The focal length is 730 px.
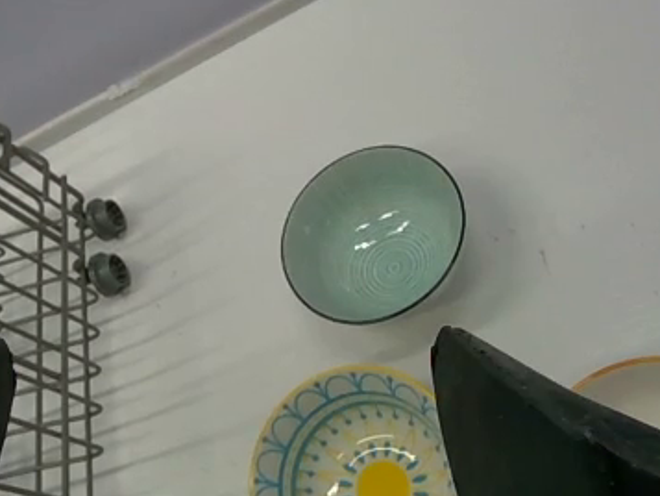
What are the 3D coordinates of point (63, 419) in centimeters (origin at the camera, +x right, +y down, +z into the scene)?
(-18.5, 11.9, 49.0)

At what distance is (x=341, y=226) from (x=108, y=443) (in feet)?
0.742

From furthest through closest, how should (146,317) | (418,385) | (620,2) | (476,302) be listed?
(146,317) > (620,2) > (476,302) > (418,385)

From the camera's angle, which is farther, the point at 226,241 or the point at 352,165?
the point at 226,241

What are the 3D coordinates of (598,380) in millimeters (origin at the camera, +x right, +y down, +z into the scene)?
(123, 61, 351)

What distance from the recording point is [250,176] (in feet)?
1.810

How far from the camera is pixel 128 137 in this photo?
0.625 meters

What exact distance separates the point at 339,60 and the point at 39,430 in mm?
348

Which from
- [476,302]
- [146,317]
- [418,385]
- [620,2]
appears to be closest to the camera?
[418,385]

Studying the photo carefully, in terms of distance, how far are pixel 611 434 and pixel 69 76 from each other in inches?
25.29

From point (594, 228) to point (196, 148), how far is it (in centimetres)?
30.8

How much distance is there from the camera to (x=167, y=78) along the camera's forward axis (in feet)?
2.103

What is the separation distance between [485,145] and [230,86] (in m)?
0.226

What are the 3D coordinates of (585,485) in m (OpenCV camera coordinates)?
(0.029, 0.027, 0.086)

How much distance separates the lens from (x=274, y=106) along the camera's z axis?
1.874 ft

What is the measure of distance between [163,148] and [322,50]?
0.153 m

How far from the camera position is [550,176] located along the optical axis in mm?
457

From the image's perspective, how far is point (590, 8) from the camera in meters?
0.493

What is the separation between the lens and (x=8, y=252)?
615mm

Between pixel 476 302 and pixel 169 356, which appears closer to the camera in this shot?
pixel 476 302

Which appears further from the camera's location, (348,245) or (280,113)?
(280,113)

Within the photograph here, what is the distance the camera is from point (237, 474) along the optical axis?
1.498 feet

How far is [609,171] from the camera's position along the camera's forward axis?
1.456 feet
